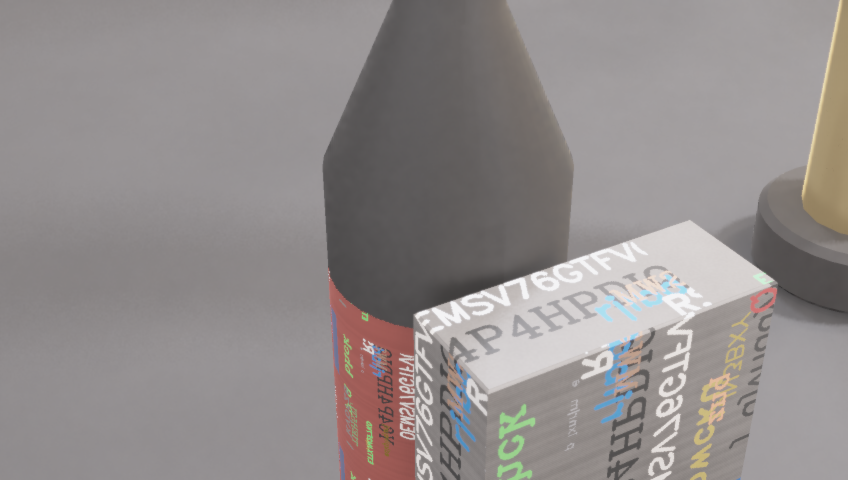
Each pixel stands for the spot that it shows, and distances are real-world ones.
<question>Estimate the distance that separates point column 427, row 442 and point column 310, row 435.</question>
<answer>19.7 centimeters</answer>
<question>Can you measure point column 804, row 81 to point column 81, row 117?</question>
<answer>49.0 centimeters</answer>
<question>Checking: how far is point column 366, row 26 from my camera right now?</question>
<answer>91.4 centimeters</answer>
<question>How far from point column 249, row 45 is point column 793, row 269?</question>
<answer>44.8 centimeters</answer>
